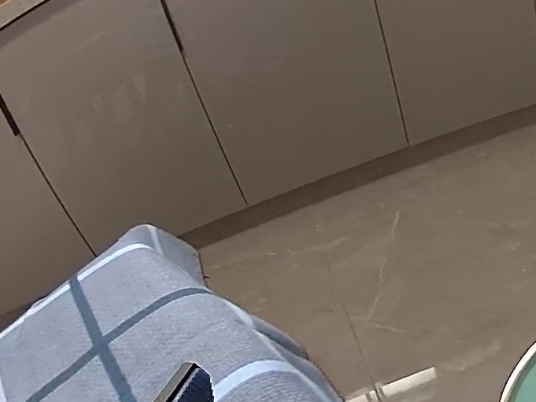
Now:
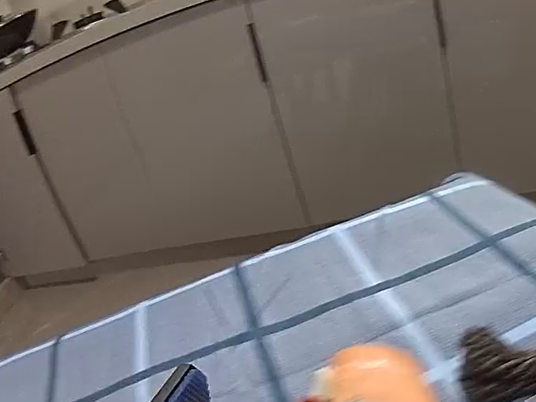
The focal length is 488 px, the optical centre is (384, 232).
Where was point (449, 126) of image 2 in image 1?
[210, 132]
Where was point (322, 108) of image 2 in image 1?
[77, 146]
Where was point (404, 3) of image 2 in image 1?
[132, 14]
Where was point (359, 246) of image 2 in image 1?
[0, 366]
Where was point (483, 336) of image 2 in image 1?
out of view
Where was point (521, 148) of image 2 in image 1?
[295, 136]
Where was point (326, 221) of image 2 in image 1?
hidden
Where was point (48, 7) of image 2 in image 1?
out of view
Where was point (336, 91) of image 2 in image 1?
[86, 126]
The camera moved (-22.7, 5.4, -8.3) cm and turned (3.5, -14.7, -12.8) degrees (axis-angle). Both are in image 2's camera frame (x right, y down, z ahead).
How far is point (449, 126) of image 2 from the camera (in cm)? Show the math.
Same point in image 1: (210, 132)
Lens distortion: too large to triangulate
Depth by eye ≈ 117.6 cm
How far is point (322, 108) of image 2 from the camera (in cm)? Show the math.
Same point in image 1: (77, 146)
Lens distortion: too large to triangulate
Depth by eye ≈ 115.7 cm
